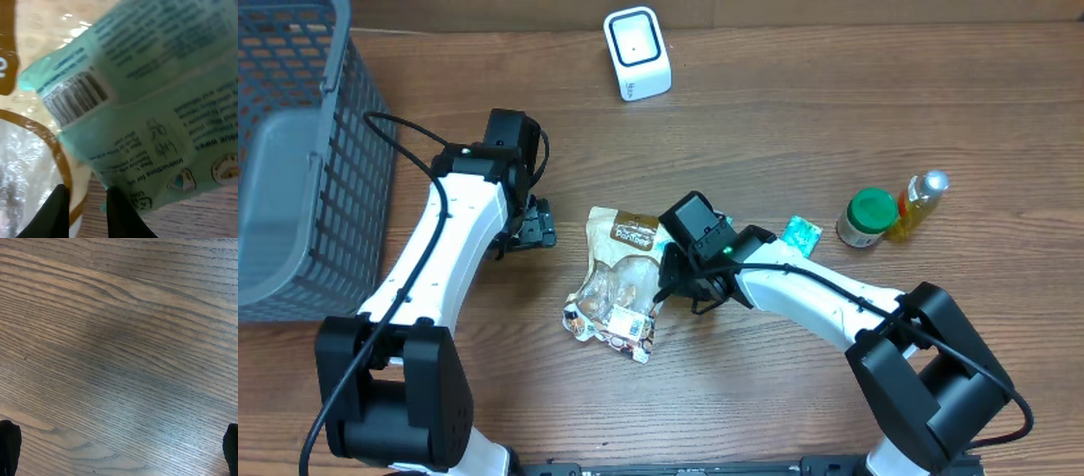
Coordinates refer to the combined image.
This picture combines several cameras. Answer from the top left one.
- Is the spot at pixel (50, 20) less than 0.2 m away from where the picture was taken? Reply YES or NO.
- YES.
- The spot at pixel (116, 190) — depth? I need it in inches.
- 3.4 in.
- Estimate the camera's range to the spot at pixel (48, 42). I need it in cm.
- 9.8 cm.
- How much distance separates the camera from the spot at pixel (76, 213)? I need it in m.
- 0.123 m.
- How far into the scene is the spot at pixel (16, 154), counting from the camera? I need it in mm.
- 109 mm.
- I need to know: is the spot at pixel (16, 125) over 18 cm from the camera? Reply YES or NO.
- NO.
